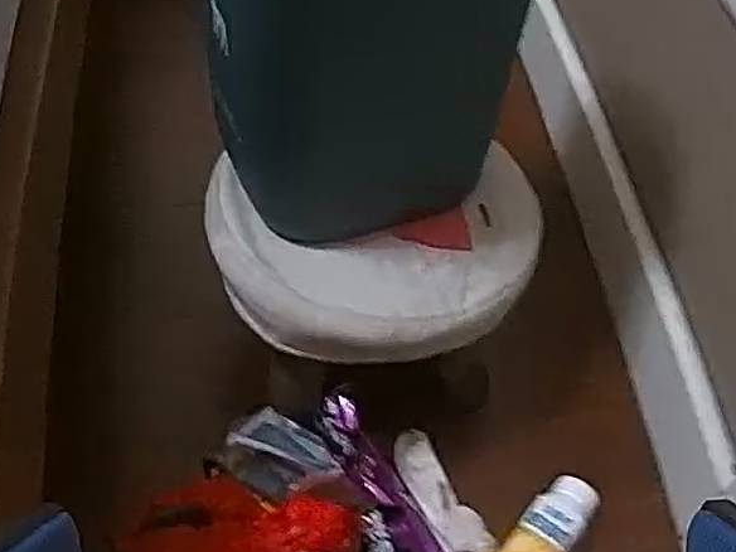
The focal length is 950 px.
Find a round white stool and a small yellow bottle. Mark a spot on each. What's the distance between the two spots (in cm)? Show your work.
Round white stool: pixel (371, 277), depth ~ 71.4 cm
Small yellow bottle: pixel (541, 537), depth ~ 72.3 cm
Offset in the image plane ~ 24.5 cm
Depth offset = 72.3 - 71.4 = 0.9 cm
Straight-line distance = sqrt(offset in the image plane**2 + depth offset**2) = sqrt(24.5**2 + 0.9**2) = 24.5 cm
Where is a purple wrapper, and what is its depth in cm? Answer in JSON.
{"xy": [391, 499], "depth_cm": 67.4}
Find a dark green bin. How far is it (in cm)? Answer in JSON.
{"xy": [371, 1], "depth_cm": 54.9}
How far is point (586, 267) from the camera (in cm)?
96.8
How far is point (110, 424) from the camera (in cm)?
79.7
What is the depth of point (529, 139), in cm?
107.6
